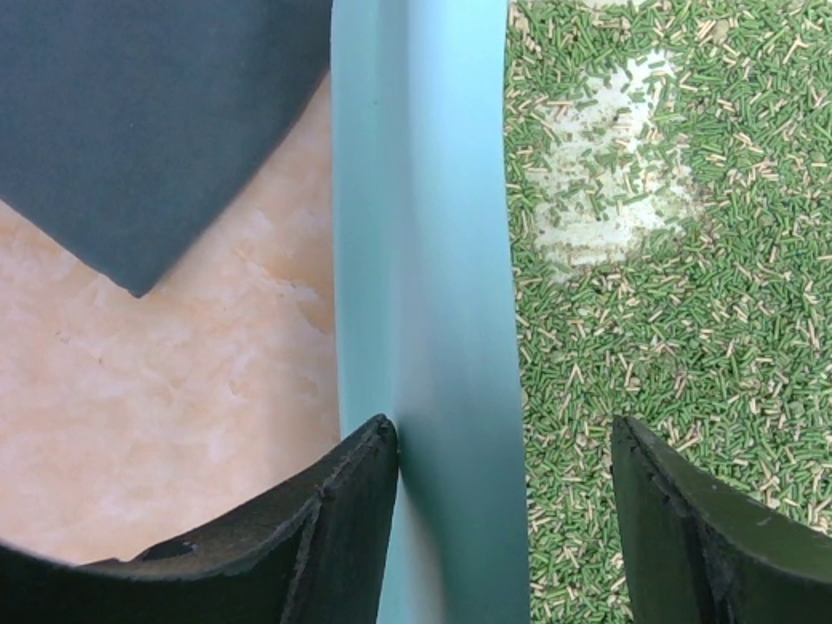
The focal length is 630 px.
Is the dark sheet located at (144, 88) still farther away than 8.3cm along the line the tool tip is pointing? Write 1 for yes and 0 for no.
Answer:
1
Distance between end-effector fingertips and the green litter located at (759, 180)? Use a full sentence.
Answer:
The green litter located at (759, 180) is located 7.6in from the end effector's fingertips.
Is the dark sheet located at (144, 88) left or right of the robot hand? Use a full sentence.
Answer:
The lateral correction needed for the dark sheet located at (144, 88) is to the left.
